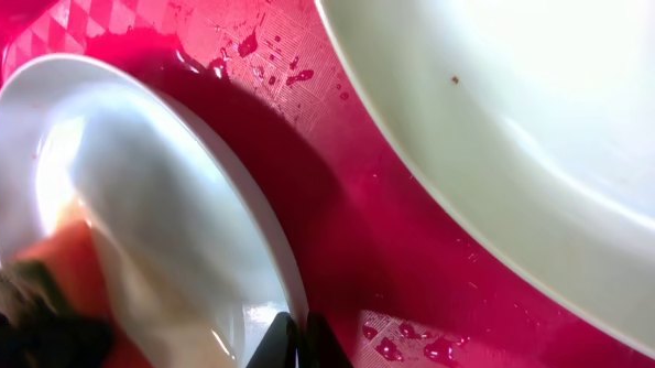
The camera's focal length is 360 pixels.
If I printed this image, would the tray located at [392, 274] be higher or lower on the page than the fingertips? Higher
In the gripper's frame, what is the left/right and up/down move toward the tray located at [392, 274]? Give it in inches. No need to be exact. Right by 1 inch, up by 0 inches
